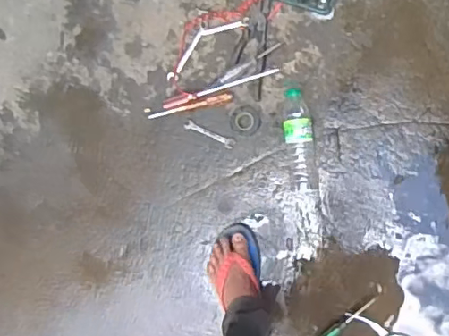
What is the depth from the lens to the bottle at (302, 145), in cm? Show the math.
Edges: (293, 87), (304, 191)
Actual size parallel to the image plane ≈ 22.2 cm
Apparent size = √((304 - 293)² + (191 - 87)²) = 105 px
Focal length ≈ 550 px
Distance from the camera = focal length × actual size / apparent size = 550 × 22.2 / 105 = 116.3 cm
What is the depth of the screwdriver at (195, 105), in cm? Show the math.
Edges: (147, 116), (232, 96)
Actual size parallel to the image plane ≈ 19.0 cm
Apparent size = √((232 - 147)² + (116 - 96)²) = 87 px
Distance from the camera = focal length × actual size / apparent size = 550 × 19.0 / 87 = 120.1 cm
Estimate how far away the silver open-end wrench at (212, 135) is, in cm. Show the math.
Edges: (185, 123), (234, 145)
Actual size parallel to the image plane ≈ 12.2 cm
Apparent size = √((234 - 185)² + (145 - 123)²) = 54 px
Distance from the camera = focal length × actual size / apparent size = 550 × 12.2 / 54 = 124.3 cm
